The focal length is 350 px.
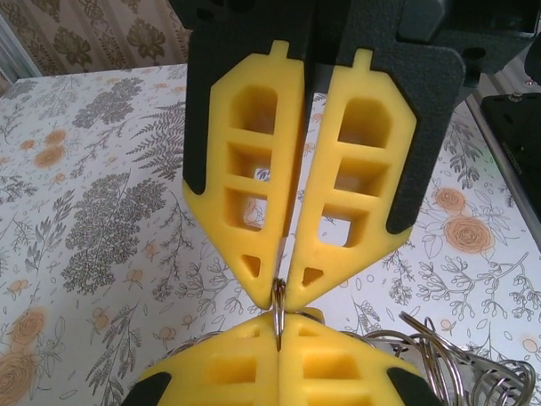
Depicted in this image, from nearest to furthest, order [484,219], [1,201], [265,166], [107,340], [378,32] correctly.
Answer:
[378,32], [265,166], [107,340], [484,219], [1,201]

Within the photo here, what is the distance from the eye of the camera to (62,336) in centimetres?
29.0

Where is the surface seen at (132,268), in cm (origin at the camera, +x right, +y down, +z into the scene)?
(-13.1, 6.2, 32.6)

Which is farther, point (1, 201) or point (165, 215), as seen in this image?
point (1, 201)

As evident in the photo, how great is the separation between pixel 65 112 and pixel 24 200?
178 millimetres

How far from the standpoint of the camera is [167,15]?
1.860 feet

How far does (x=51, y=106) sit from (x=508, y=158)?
2.053ft

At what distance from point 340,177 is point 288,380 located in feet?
0.16

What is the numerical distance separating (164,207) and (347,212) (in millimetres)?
316

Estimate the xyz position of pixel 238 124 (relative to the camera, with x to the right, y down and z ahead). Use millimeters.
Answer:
(-8, -20, 87)

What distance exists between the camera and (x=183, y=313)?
0.29 metres

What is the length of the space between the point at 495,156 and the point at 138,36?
57.5 cm

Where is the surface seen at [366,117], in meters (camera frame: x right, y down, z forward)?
(0.022, -0.020, 0.081)

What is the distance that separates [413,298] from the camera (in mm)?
274

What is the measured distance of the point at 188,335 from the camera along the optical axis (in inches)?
10.94

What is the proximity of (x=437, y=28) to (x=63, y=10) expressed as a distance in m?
0.69

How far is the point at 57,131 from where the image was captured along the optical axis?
0.49 metres

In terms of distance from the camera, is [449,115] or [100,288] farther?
[100,288]

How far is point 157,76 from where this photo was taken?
55.8 cm

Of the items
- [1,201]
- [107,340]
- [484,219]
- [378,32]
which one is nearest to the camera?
[378,32]

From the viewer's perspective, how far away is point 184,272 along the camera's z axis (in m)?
0.32

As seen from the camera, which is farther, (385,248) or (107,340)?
(107,340)

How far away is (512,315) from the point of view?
0.26 metres
